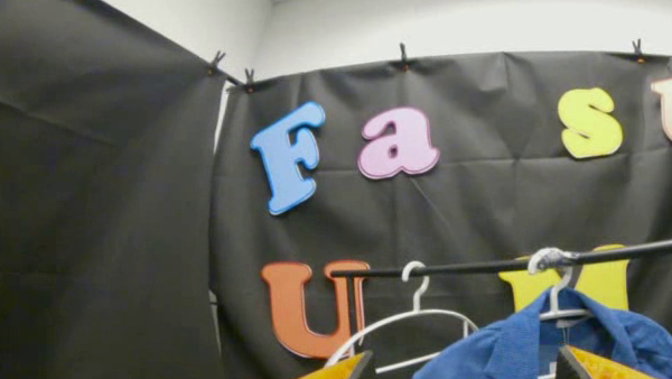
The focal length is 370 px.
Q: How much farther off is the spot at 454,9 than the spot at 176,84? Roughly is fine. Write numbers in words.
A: seventy-three centimetres
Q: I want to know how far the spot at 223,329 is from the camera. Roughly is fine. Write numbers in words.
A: ninety-five centimetres
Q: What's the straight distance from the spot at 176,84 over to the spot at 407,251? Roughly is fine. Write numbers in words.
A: ninety-two centimetres
